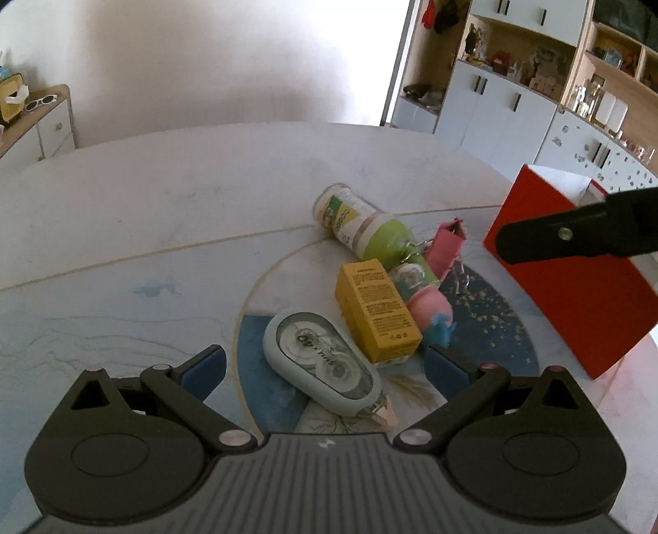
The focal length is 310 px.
Depth of the correction-tape dispenser at [323, 364] from the viewer?
[A] 6.8 inches
[B] 38.6 inches
[C] 12.2 inches
[D] 21.7 inches
[A] 6.8 inches
How much is the distance from the correction-tape dispenser at [323, 364] to the bench at [165, 197]?
[A] 17.7 inches
[B] 9.5 inches
[C] 61.2 inches
[D] 32.9 inches
[B] 9.5 inches
What's the camera's distance to the red box at [576, 304]?
[A] 4.8 inches
[B] 2.7 inches
[C] 8.6 inches
[D] 15.6 inches
[C] 8.6 inches
Tell me how far into the scene the bench at [165, 197] sits, measured from the camera.
[A] 41.5 inches
[B] 21.7 inches
[C] 11.3 inches
[D] 79.7 inches
[C] 11.3 inches
what is distance of the surface at [434, 400] to the camera
[A] 7.1 inches
[B] 3.3 inches
[A] 7.1 inches
Please tell me the depth of the surface at [260, 64] as seen from the camera.
[A] 35.1 inches
[B] 128.1 inches
[C] 67.1 inches
[A] 35.1 inches
